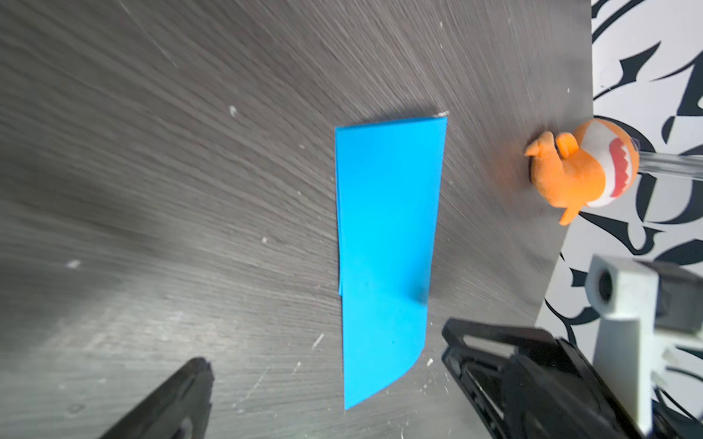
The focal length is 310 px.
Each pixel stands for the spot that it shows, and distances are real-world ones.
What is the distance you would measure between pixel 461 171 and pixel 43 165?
10.54 inches

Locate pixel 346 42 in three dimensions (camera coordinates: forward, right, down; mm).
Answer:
(153, -2, -86)

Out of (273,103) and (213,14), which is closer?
(213,14)

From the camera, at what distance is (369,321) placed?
233 mm

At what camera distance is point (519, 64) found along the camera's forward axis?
30.5 cm

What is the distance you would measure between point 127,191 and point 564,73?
0.527 m

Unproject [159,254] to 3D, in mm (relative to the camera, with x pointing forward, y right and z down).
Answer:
(120, -75, 12)

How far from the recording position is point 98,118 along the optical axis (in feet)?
0.316

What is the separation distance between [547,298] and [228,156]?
871 mm

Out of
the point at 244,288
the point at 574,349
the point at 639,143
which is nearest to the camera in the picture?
the point at 244,288

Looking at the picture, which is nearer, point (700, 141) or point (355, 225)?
point (355, 225)

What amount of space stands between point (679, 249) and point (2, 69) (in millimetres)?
997

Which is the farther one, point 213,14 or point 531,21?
point 531,21

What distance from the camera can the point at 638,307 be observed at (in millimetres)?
176

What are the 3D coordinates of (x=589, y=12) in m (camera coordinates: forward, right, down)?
(0.437, 0.356, -0.290)

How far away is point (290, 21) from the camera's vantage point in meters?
0.130

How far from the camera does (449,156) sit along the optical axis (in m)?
0.255

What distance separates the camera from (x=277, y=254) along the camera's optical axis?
159 millimetres

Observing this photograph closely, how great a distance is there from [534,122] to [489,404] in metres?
0.323

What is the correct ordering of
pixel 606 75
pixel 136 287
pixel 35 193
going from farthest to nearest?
pixel 606 75 > pixel 136 287 > pixel 35 193

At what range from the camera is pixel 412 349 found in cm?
29.7

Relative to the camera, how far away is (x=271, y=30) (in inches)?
4.95

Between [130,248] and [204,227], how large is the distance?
2.6 cm
